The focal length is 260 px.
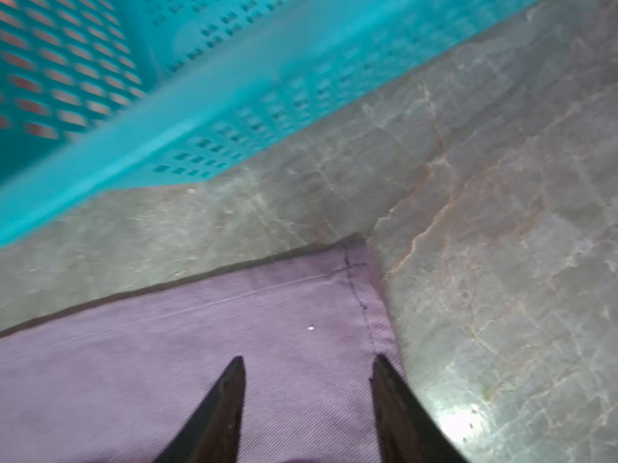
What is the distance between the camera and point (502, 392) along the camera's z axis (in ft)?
0.460

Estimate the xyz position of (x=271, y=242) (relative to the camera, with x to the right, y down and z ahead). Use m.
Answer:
(-0.024, 0.006, 0.164)

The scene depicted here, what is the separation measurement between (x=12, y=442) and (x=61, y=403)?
0.162 ft

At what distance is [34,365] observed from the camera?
186 mm

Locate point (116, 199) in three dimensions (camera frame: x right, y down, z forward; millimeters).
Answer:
(-138, -22, 183)

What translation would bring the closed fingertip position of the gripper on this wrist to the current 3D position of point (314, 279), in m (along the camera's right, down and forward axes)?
(0.004, -0.022, 0.062)

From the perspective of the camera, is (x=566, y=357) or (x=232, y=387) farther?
(x=566, y=357)

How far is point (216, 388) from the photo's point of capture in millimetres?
78

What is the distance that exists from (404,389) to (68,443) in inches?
9.37

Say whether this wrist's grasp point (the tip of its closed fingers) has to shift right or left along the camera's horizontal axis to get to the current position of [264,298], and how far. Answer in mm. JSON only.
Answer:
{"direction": "left", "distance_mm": 27}

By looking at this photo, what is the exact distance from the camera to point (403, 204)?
0.153 meters

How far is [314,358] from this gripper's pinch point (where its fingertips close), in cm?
6.4

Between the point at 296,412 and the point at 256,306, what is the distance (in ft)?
0.204

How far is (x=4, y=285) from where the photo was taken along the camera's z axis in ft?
0.639

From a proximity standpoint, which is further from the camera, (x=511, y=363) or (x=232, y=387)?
(x=511, y=363)

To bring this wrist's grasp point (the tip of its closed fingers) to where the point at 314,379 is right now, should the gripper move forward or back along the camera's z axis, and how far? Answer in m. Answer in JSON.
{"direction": "forward", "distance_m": 0.060}

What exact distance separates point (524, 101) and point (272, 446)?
0.236 metres

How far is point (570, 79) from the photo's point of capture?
14.2cm

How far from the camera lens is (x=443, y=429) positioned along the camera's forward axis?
0.472 ft

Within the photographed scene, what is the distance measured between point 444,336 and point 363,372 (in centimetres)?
4.9

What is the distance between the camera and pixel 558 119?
142mm

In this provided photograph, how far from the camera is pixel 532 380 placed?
0.138 metres

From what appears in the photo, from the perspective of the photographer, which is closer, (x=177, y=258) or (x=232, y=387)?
(x=232, y=387)

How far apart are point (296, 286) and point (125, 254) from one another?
0.404 ft

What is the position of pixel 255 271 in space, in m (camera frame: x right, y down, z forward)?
(-0.034, 0.023, 0.164)
